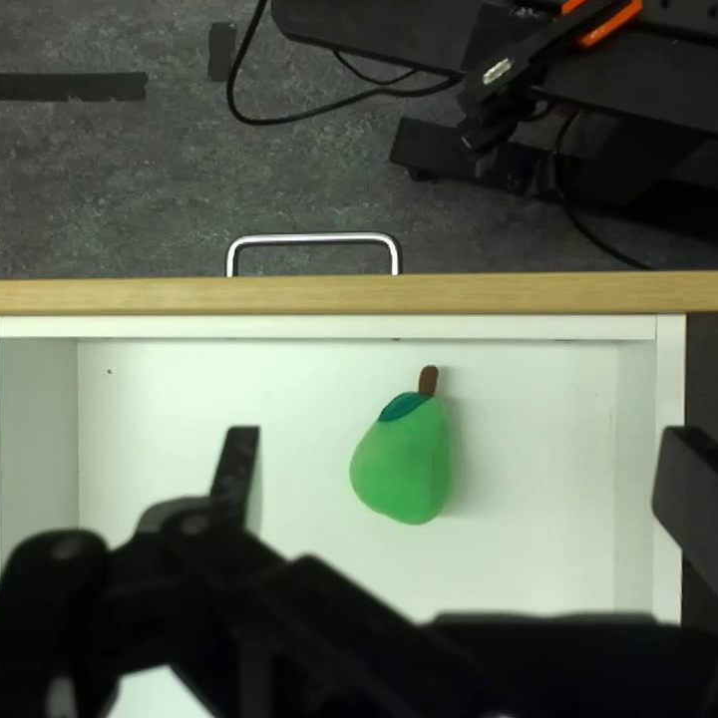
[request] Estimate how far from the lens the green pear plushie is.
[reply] Close to 39.6 centimetres.
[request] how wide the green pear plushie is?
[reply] Around 5.3 centimetres across.
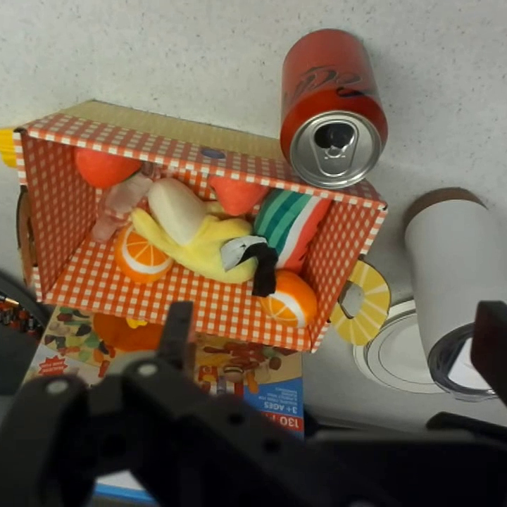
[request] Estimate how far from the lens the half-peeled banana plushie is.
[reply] Close to 45.0 centimetres.
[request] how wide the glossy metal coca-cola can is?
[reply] Around 6.0 centimetres across.
